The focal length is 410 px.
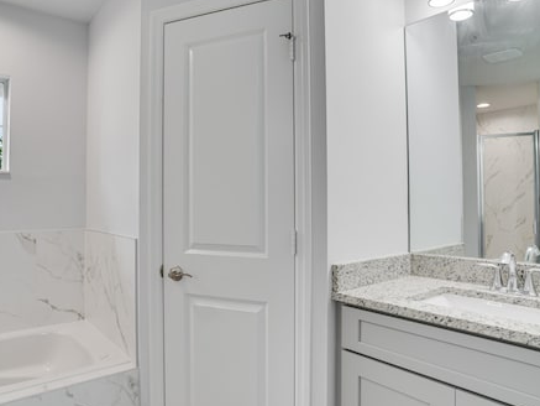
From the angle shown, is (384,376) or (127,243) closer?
(384,376)

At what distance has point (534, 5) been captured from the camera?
1.63m

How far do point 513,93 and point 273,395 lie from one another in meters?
1.59

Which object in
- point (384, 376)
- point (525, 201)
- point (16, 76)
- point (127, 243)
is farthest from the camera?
point (16, 76)

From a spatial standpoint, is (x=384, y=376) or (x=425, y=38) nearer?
(x=384, y=376)

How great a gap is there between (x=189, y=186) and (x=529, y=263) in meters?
1.42

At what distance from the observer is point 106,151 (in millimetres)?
2410

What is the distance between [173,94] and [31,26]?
146cm

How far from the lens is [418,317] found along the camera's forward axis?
1333mm

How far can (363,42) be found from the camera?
1.73m

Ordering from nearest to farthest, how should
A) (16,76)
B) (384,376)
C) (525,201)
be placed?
(384,376), (525,201), (16,76)

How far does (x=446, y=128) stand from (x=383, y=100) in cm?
34

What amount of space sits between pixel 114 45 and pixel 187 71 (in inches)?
32.4

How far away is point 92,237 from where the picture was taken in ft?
8.56

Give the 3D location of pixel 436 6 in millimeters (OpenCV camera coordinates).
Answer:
(743, -876, 1850)

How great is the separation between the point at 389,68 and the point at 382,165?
17.8 inches

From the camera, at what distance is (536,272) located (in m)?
1.60

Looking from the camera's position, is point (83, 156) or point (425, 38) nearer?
point (425, 38)

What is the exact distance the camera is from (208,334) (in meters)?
1.76

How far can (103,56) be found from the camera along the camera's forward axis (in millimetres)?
2499

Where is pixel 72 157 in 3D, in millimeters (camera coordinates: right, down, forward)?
(-1353, -308, 2702)

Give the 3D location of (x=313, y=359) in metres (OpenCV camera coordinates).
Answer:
(0.16, 0.60, 1.58)

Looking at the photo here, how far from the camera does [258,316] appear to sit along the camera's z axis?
1.67 m
